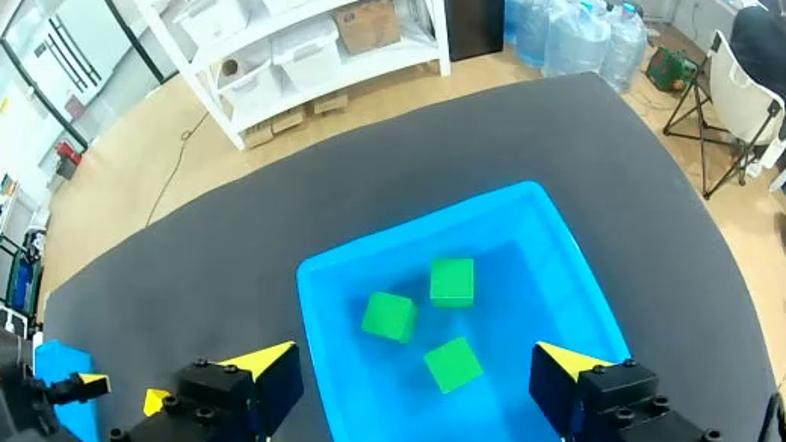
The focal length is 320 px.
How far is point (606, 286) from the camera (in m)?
0.237
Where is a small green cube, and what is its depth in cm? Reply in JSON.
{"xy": [452, 364], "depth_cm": 19.1}
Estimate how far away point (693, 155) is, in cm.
111.2
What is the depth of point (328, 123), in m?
1.410
